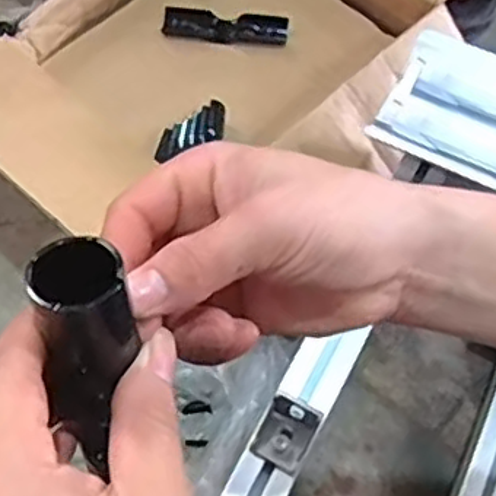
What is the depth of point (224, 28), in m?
0.845
